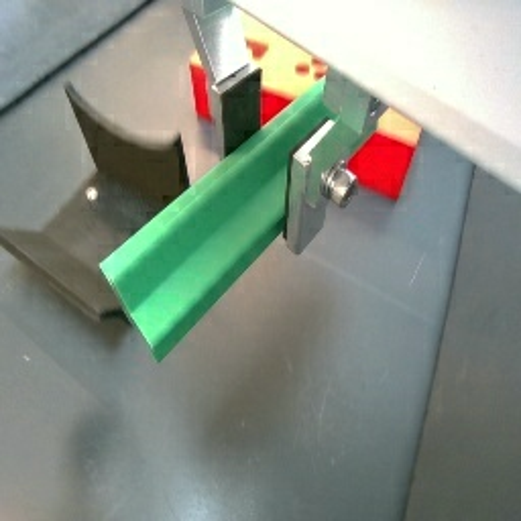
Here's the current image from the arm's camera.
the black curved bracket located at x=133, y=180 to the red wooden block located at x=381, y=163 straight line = 22.4 cm.
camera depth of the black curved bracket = 28.9 cm.
